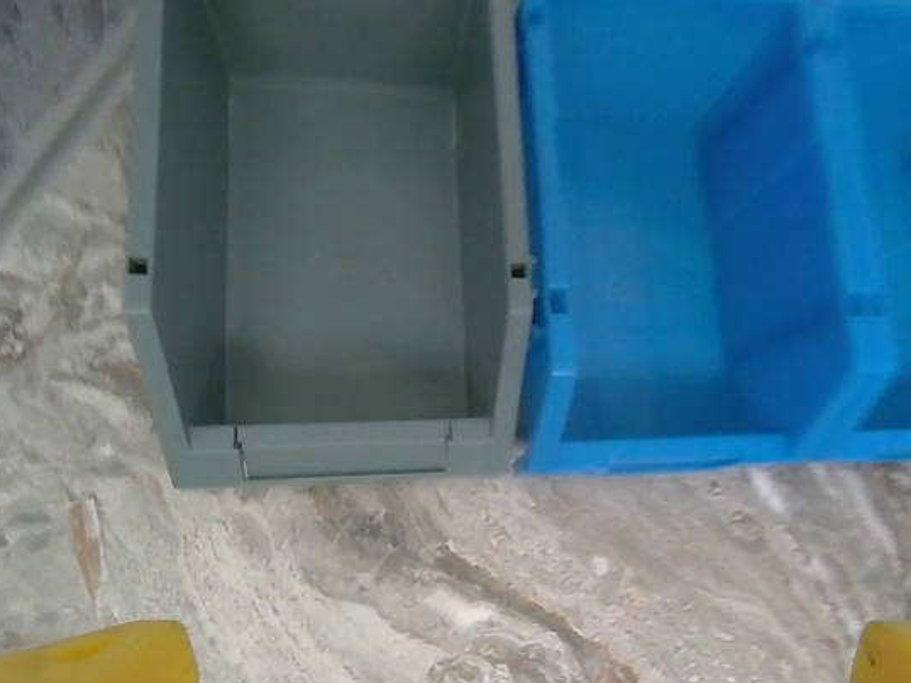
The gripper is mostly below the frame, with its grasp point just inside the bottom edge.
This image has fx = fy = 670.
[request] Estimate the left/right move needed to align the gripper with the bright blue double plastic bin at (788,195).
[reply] right by 137 mm
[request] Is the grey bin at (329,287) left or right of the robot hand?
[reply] left
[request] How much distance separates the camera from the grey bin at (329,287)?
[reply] around 370 mm
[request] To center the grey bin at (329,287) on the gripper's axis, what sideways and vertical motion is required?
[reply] left by 107 mm and down by 27 mm
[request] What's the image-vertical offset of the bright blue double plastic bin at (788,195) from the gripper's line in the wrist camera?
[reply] up by 23 mm
